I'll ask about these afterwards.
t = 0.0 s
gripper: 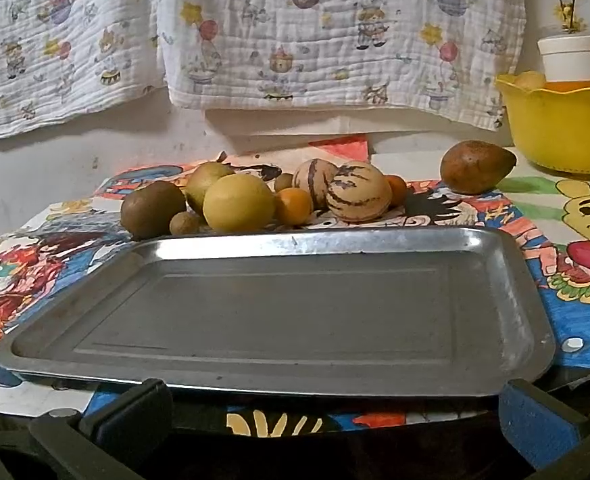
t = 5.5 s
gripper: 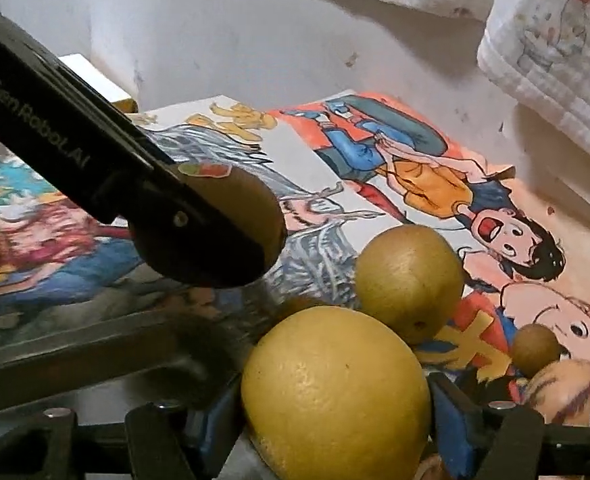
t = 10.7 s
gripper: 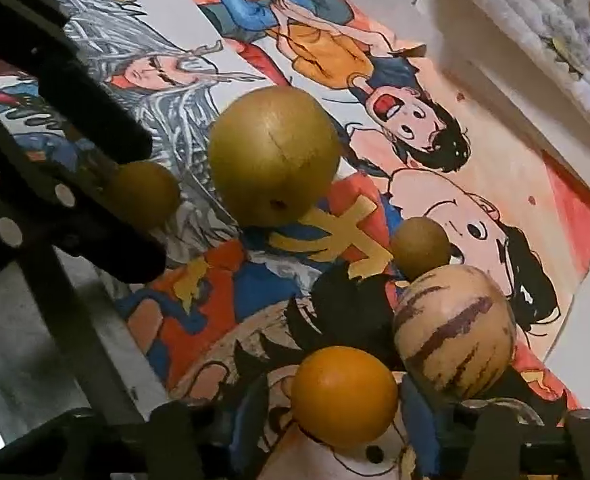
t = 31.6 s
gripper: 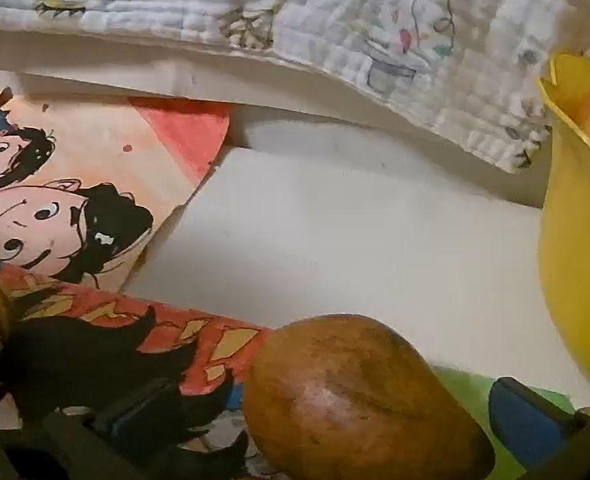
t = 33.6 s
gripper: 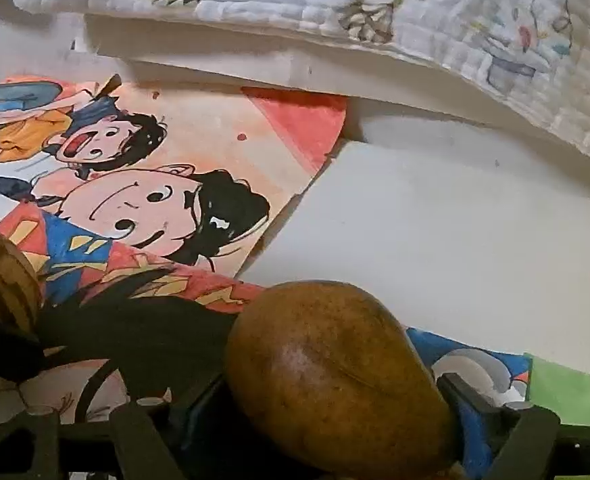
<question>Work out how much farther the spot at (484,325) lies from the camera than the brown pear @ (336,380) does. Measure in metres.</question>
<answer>0.083 m.</answer>
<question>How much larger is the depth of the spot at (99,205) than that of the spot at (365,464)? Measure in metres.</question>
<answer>0.163 m.</answer>
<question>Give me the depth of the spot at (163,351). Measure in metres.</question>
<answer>0.179 m.</answer>
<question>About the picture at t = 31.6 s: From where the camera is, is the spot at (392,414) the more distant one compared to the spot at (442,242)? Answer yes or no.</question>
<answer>No.</answer>
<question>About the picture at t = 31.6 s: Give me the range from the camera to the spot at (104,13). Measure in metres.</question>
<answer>0.266 m.</answer>
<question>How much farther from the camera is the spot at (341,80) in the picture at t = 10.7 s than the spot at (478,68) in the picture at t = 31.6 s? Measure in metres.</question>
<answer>0.094 m.</answer>
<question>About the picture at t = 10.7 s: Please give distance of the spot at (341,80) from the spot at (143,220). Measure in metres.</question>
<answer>0.193 m.</answer>
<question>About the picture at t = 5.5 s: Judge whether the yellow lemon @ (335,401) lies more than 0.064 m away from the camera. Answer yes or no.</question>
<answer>Yes.</answer>
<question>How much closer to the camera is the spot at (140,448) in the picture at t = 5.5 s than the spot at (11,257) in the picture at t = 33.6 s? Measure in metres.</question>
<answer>0.086 m.</answer>
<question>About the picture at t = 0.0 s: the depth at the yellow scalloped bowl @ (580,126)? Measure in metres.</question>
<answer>0.441 m.</answer>
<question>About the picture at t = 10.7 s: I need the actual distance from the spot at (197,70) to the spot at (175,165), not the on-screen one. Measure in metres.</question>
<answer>0.080 m.</answer>
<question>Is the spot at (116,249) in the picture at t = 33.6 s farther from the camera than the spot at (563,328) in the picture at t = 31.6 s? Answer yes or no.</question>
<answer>Yes.</answer>
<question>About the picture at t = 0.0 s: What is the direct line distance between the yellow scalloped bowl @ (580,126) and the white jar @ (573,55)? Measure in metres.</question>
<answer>0.083 m.</answer>
